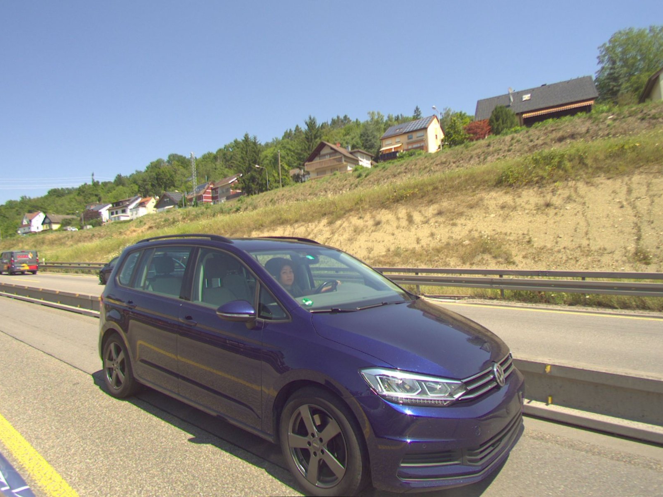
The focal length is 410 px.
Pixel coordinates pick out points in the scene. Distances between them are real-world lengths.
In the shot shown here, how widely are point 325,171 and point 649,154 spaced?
197 feet

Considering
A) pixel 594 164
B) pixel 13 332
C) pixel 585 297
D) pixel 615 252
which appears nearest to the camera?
pixel 13 332

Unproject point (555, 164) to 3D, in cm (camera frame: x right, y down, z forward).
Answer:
(1067, -394, 2028)

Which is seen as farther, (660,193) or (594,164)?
(594,164)

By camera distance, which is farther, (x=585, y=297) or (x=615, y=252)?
(x=615, y=252)

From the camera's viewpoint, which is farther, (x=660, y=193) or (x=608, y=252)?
(x=660, y=193)

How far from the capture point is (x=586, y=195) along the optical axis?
17789 mm

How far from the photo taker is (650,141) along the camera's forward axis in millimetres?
18780

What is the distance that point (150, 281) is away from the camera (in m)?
5.13

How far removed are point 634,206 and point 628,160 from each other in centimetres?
381

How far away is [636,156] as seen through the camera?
1855cm

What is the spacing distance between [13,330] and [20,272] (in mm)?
28544

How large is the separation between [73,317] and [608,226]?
57.4 feet

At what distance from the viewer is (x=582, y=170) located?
19.4m

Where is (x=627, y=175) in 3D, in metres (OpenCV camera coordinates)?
(12.39, -2.99, 17.91)

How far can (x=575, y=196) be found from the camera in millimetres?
17983

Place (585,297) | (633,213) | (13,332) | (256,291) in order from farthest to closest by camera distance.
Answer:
1. (633,213)
2. (585,297)
3. (13,332)
4. (256,291)

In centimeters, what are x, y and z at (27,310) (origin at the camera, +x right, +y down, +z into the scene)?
(-841, 167, 1106)

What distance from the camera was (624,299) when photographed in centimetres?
1017

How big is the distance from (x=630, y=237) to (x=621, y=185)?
12.4 ft

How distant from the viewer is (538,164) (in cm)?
2082

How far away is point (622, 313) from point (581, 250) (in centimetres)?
625

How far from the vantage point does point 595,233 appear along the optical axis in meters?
15.5
